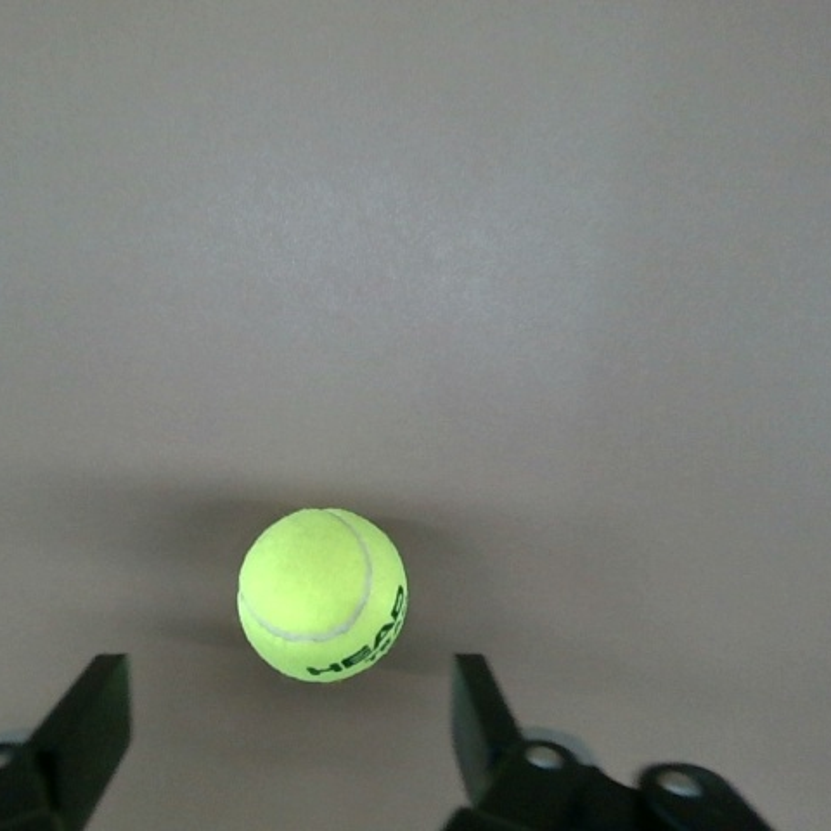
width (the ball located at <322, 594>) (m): 0.065
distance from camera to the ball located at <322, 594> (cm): 24.3
